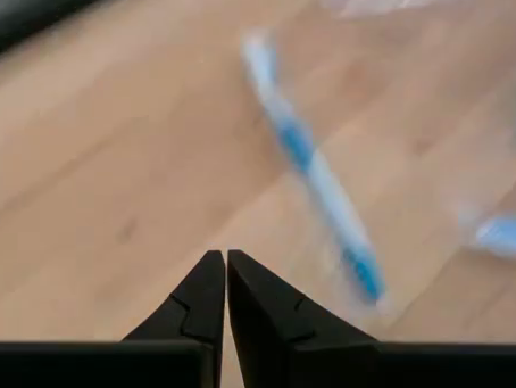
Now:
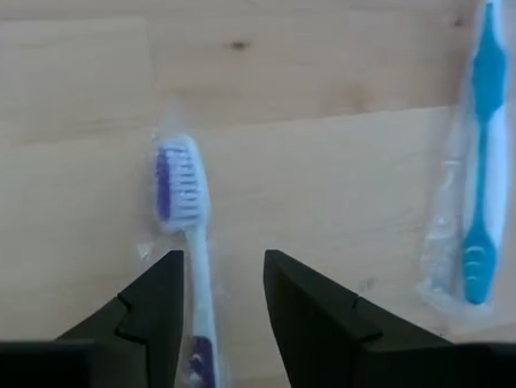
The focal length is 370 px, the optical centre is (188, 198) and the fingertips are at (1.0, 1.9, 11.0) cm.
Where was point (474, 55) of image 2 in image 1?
[278, 133]
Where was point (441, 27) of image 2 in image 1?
[243, 132]
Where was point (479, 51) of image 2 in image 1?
[283, 129]
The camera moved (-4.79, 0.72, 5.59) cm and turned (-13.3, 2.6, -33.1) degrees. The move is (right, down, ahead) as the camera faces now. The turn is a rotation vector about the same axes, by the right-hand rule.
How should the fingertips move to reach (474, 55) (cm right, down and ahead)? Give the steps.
In image 1: (278, 133)
Lens distortion: small
Corrected for the turn = (278, 133) rotated by (13.3, -2.6, 33.1) degrees = (312, 105)
Parallax in x = 312 - 474 = -162 px
Pixels from centre = 312 - 188 = 124 px
Depth = (focal length * move right - pixels from centre * move ahead) / parallax = (370 * (-4.79) - 124 * 5.59) / (-162) = (-1772.3 - 693.16) / (-162) = -2465.46 / (-162) = 15.2 cm
Right of the camera ~ 12.0 cm
Down from the camera ~ -6.0 cm
Offset = (right, down, depth) - fingertips = (12.0, -6.0, 15.2) - (1.0, 1.9, 11.0) = (11.0, -7.9, 4.2) cm
Is that point where the fingertips would close? no
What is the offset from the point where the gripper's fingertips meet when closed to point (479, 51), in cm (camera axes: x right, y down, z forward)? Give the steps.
In image 1: (283, 129)
Lens distortion: small
Corrected for the turn = (283, 129) rotated by (13.3, -2.6, 33.1) degrees = (318, 104)
Parallax in x = 318 - 479 = -161 px
Pixels from centre = 318 - 188 = 130 px
Depth = (focal length * move right - pixels from centre * move ahead) / parallax = (370 * (-4.79) - 130 * 5.59) / (-161) = (-1772.3 - 726.7) / (-161) = -2499 / (-161) = 15.5 cm
Right of the camera ~ 12.4 cm
Down from the camera ~ -6.2 cm
Offset = (right, down, depth) - fingertips = (12.4, -6.2, 15.5) - (1.0, 1.9, 11.0) = (11.4, -8.1, 4.5) cm
Is that point where the fingertips would close? no
